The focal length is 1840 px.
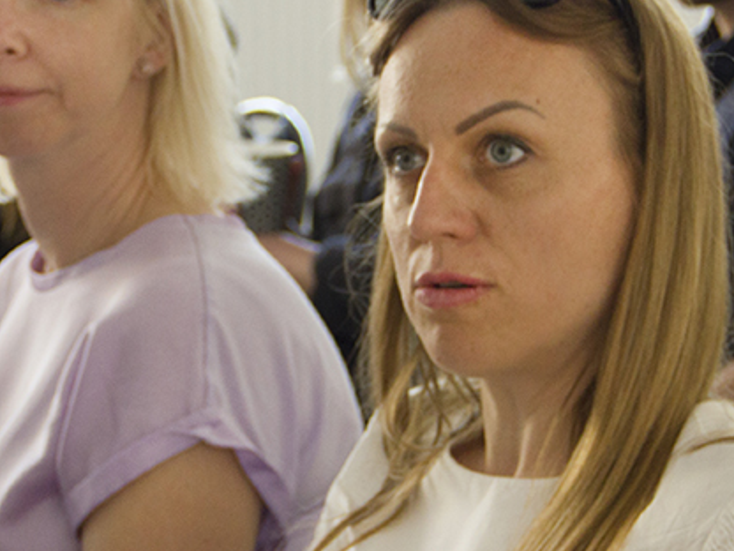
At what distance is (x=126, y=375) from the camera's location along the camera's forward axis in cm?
151

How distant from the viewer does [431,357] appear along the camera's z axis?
1245mm

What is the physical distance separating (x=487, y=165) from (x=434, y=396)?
24 centimetres

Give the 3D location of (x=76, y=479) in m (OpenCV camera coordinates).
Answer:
(-0.24, 0.17, 1.49)

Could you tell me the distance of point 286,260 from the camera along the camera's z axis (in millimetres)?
2798

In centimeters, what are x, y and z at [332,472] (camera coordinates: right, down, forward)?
(-3, 17, 158)

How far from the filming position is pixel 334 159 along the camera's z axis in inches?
133

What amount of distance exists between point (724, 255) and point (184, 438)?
1.56ft

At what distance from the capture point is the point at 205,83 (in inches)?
69.9

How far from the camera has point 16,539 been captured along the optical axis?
60.2 inches

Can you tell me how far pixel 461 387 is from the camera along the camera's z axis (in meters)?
1.37

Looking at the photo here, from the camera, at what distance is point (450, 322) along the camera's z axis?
1.18 m

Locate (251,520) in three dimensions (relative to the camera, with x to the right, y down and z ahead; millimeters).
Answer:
(-94, 200, 1492)

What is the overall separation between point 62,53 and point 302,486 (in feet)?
1.53

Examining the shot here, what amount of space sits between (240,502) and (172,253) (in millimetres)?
250

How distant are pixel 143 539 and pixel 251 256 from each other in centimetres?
32

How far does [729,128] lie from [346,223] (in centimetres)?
75

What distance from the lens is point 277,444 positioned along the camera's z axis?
1507 mm
